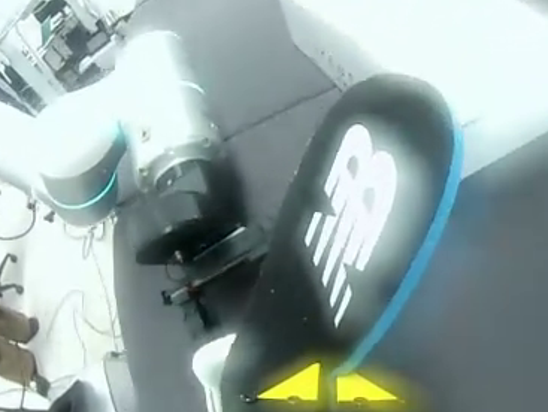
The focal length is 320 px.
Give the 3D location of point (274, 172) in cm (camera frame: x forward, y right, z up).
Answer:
(37.2, -0.1, 4.0)

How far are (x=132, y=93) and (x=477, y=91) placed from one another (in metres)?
0.330

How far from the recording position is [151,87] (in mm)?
294

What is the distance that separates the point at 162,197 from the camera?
0.218m

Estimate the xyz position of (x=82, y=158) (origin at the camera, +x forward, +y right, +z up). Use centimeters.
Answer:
(28.9, -20.5, 5.6)

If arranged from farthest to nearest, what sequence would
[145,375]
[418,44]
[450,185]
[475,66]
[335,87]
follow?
1. [335,87]
2. [145,375]
3. [418,44]
4. [475,66]
5. [450,185]

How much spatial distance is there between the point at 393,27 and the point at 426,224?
30.7 cm

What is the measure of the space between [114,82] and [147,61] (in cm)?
4.4

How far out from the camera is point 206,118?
29.6cm

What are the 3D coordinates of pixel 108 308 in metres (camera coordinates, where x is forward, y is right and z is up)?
(1.333, -0.830, -0.453)

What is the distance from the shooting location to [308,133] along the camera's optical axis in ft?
1.259

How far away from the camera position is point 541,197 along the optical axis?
24.8 centimetres

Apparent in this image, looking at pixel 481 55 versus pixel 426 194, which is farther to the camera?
pixel 481 55

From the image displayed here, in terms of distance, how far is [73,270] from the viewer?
5.097 ft

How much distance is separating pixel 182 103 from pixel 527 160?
0.374 meters

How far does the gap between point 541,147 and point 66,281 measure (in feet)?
6.807

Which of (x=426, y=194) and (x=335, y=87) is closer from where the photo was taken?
(x=426, y=194)

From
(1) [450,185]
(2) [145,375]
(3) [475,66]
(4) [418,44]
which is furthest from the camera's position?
(2) [145,375]

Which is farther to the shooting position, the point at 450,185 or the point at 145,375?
the point at 145,375

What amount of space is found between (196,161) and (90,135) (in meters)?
0.134

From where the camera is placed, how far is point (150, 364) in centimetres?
31.1

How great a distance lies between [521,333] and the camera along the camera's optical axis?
7.86 inches

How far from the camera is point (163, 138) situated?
0.889 ft
